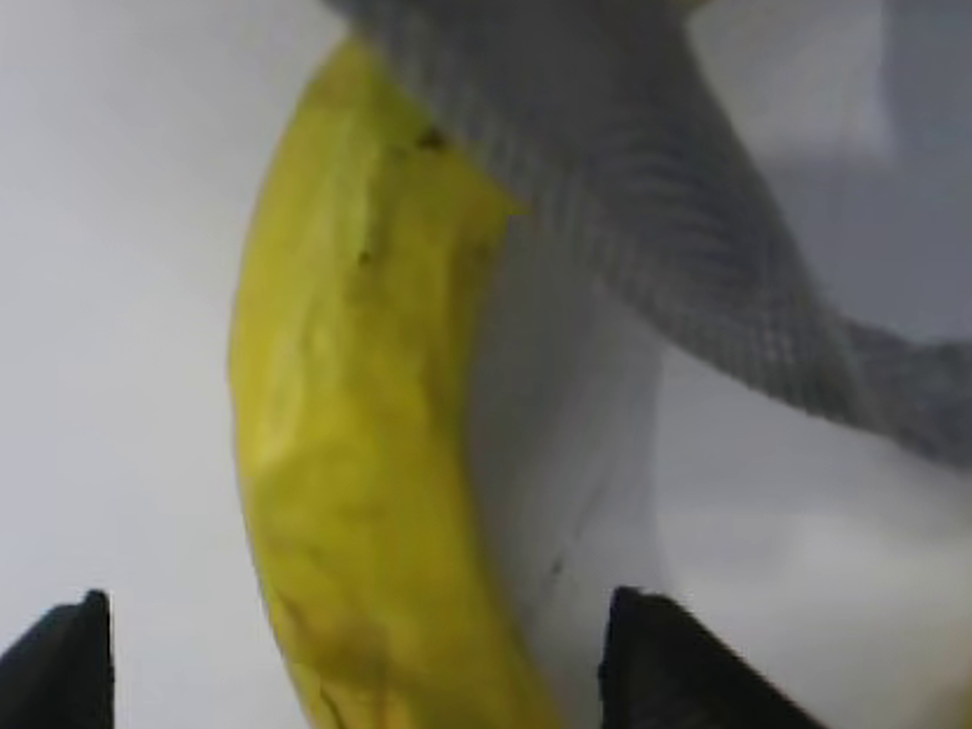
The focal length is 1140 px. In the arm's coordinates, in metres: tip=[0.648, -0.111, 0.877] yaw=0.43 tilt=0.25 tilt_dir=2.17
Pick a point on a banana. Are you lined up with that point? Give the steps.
Banana: at (382, 664)
Spot straight below the gripper: (356, 607)
Error right in the picture ≈ 0.003 m
Error up in the picture ≈ -0.007 m
Picture right, in the arm's axes = (cos(yaw), sin(yaw)) = (cos(0.43), sin(0.43)) = (0.909, 0.417)
Picture up, in the arm's axes = (-sin(yaw), cos(yaw)) = (-0.417, 0.909)
Move = error right × picture right + error up × picture up = 0.003 × (0.909, 0.417) + (-0.007) × (-0.417, 0.909) = (0.006, -0.005) m
New position = tip + move = (0.648, -0.111) + (0.006, -0.005) = (0.654, -0.116) m
Length of the move = √(0.006² + (-0.005)²) = 0.008 m
Lined up (within 0.02 m)? 0.008 < 0.02, so yes
